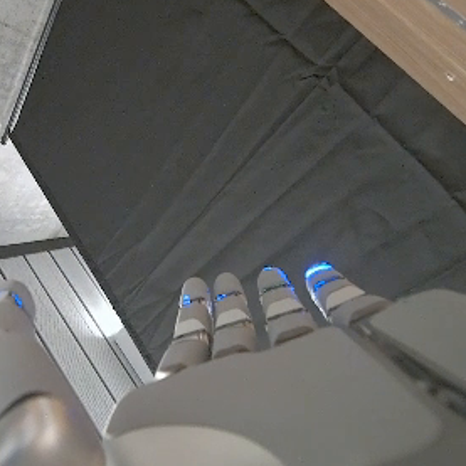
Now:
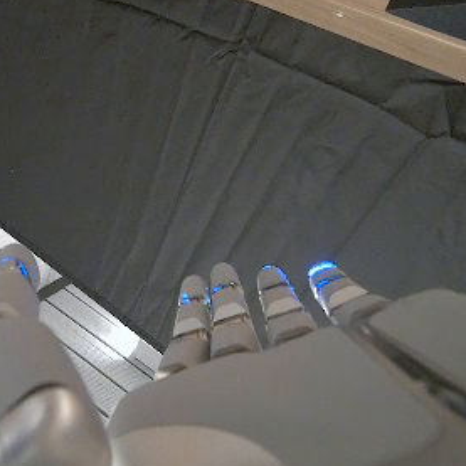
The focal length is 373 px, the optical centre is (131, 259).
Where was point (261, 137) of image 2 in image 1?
[315, 177]
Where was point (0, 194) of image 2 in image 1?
[36, 132]
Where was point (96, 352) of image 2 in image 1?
[82, 324]
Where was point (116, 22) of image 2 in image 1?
[208, 1]
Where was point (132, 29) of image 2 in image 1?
[221, 14]
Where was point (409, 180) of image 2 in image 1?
[453, 283]
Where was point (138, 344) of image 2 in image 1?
[121, 329]
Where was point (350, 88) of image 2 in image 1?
[427, 162]
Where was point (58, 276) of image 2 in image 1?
[65, 234]
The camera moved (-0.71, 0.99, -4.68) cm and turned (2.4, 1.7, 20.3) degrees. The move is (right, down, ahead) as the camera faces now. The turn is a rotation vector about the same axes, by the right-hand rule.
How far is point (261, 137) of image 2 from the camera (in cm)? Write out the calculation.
Match in image 1: (315, 177)
Lens distortion: small, but non-square pixels can throw off triangulation
Depth ≈ 83.9 cm
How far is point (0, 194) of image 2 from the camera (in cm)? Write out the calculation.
Match in image 1: (36, 132)
Lens distortion: small, but non-square pixels can throw off triangulation
Depth ≈ 135.8 cm
